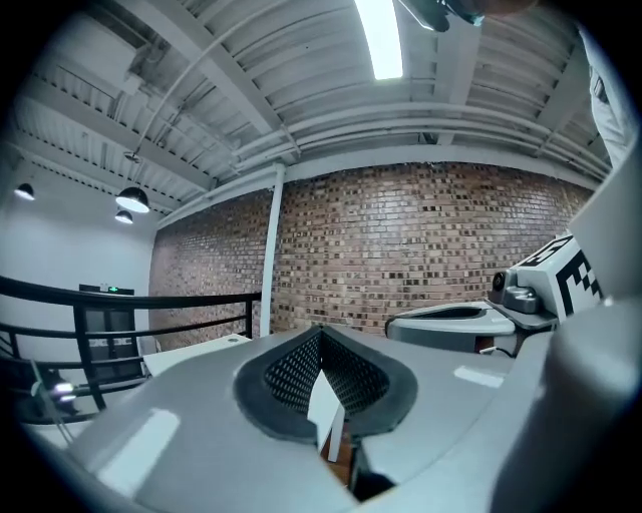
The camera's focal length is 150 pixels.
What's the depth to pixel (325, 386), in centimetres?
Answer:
Somewhere near 47.8 cm.
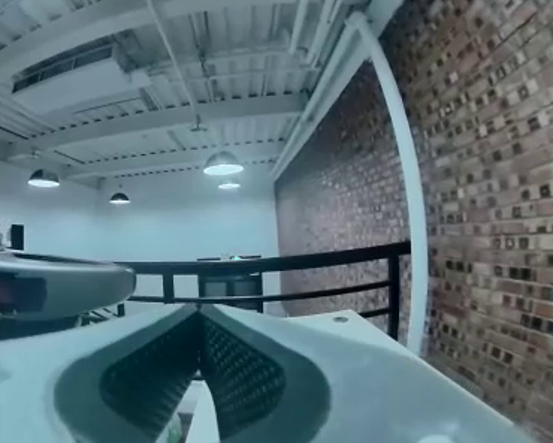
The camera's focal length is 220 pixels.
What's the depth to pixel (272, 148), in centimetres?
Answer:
Somewhere near 480.4 cm.
